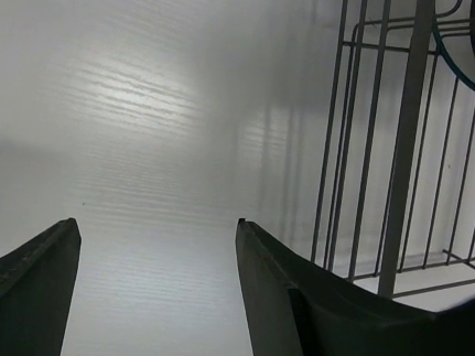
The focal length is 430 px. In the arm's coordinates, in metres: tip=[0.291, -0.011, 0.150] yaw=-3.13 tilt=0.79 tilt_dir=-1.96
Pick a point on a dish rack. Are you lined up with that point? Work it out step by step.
Dish rack: at (417, 142)
Going straight down, the gripper lands at: (81, 171)
Offset right in the image ≈ 0.300 m
Offset up in the image ≈ 0.008 m
Image right, in the arm's axes = (cos(yaw), sin(yaw)) = (cos(-3.13), sin(-3.13)) = (-1.000, -0.012)
Image up, in the arm's axes = (-sin(yaw), cos(yaw)) = (0.012, -1.000)
Move = offset right * image right + offset up * image up = 0.300 * (-1.000, -0.012) + 0.008 * (0.012, -1.000) = (-0.300, -0.012) m
Goal = tip + move = (0.291, -0.011) + (-0.300, -0.012) = (-0.009, -0.023) m
Length of the move = sqrt((-0.300)^2 + (-0.012)^2) = 0.300 m
Lined up (within 0.02 m)? 0.300 >= 0.02, so no
